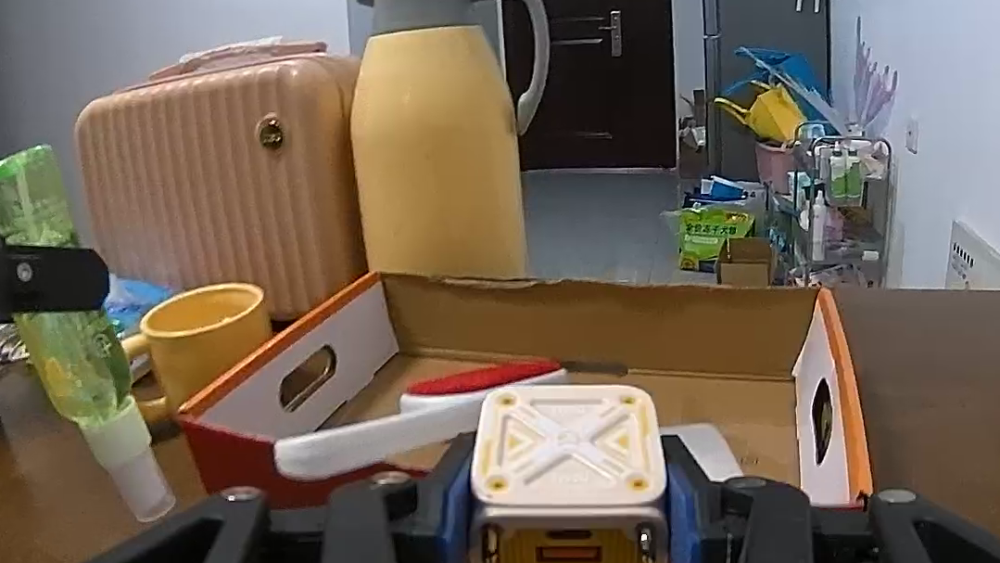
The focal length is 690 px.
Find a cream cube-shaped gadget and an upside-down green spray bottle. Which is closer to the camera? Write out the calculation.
Cream cube-shaped gadget: pixel (567, 486), depth ≈ 11.4 cm
Upside-down green spray bottle: pixel (81, 366), depth ≈ 17.1 cm
Compare the depths: 11.4 < 17.1
Answer: cream cube-shaped gadget
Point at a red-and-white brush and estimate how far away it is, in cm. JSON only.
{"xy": [419, 426], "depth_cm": 29.6}
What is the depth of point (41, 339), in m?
0.16
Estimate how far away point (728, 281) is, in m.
2.16
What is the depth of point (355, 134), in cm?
53.1
